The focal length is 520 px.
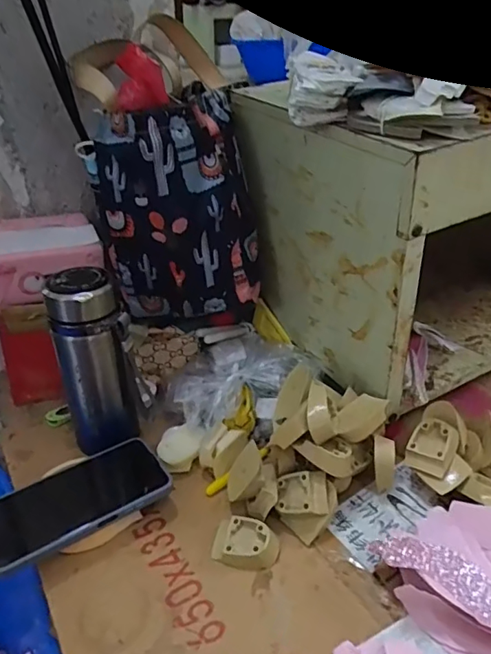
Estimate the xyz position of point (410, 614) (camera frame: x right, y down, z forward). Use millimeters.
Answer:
(131, 227, 409)

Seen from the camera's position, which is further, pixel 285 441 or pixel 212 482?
pixel 212 482

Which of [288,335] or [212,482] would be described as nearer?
[212,482]

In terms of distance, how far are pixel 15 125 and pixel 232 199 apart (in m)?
0.26

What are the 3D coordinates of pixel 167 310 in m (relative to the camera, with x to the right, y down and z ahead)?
(-0.089, -0.019, 0.592)

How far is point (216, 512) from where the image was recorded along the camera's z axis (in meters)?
0.50

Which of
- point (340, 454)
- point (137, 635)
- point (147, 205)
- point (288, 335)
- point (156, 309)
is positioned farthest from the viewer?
point (288, 335)

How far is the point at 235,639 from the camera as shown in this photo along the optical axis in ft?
1.31

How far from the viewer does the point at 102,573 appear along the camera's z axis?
45.2 centimetres

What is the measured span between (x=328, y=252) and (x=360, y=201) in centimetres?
8.7

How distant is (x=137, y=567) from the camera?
0.45 metres

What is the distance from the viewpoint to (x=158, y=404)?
61.2cm

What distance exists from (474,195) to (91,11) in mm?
439

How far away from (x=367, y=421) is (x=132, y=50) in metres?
0.40

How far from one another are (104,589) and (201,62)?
1.885 ft

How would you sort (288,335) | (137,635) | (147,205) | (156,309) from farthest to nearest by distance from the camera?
1. (288,335)
2. (156,309)
3. (147,205)
4. (137,635)

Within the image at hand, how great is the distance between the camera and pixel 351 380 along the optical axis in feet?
1.85

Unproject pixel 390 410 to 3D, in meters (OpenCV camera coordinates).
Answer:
(0.148, 0.084, 0.526)

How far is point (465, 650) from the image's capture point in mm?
391

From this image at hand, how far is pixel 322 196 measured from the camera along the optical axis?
0.50 meters

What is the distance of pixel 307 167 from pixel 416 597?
384 millimetres

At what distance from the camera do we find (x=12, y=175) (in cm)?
59.6

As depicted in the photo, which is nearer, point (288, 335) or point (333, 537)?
point (333, 537)
